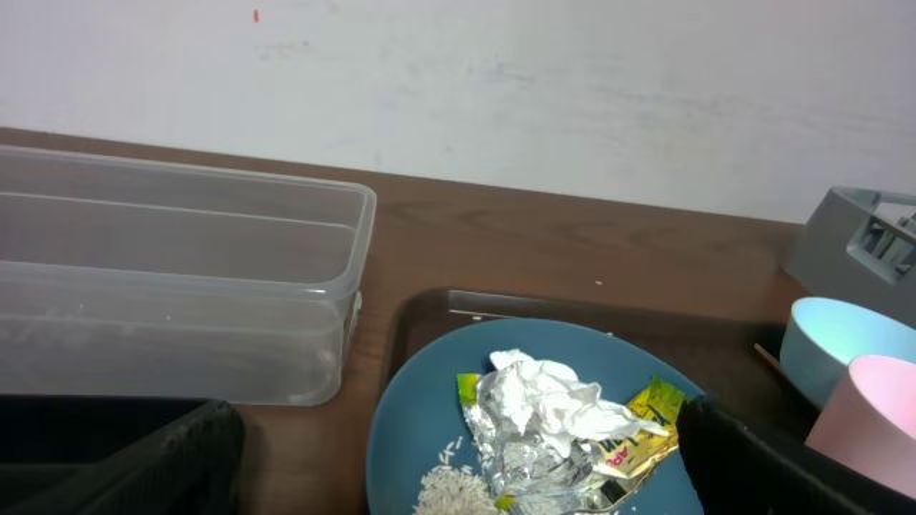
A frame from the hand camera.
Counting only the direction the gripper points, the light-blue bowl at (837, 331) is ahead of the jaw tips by 25 cm.
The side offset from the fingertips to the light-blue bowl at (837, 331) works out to 32 cm right.
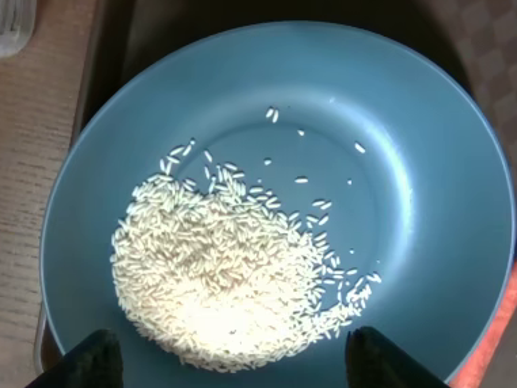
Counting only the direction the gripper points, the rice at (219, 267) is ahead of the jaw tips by 12 cm.
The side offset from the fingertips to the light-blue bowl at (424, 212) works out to 10 cm right.
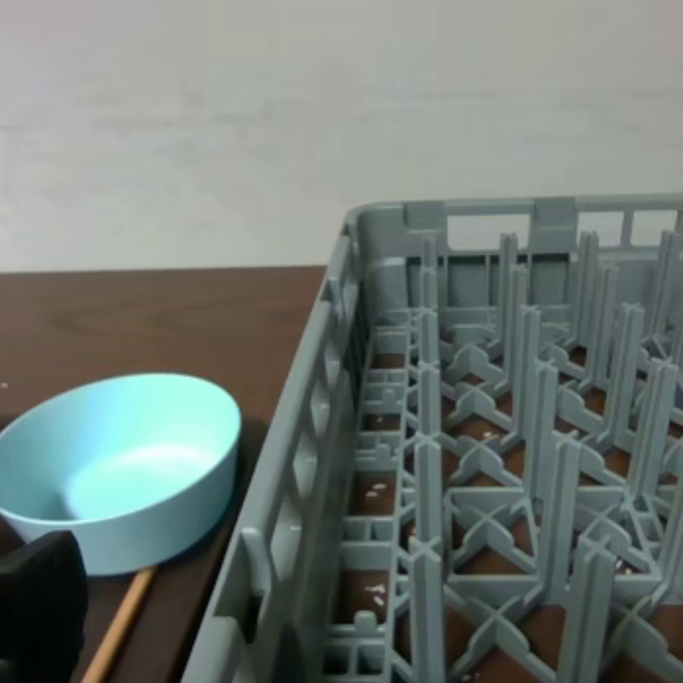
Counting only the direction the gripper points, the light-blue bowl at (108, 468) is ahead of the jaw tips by 22 cm.
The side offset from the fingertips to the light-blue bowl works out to 17 cm left.
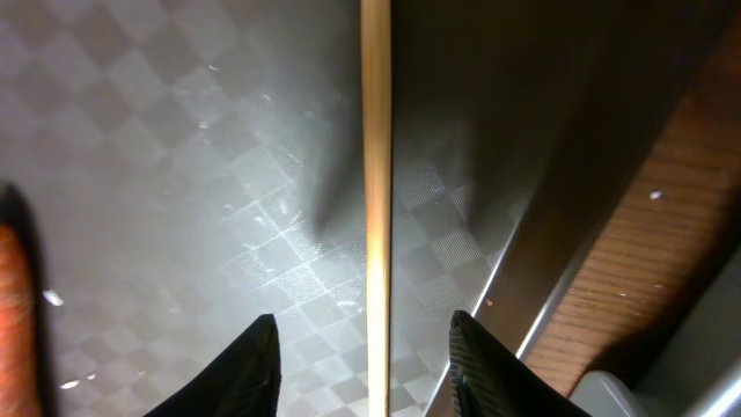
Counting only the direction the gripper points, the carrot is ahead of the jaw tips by 2 cm.
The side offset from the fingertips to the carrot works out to 13 cm left.
